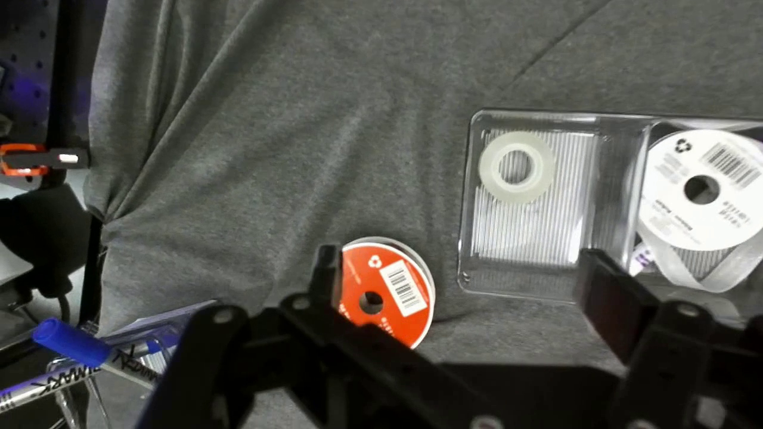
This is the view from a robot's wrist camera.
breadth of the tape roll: 59mm
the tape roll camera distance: 347mm
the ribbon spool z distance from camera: 323mm
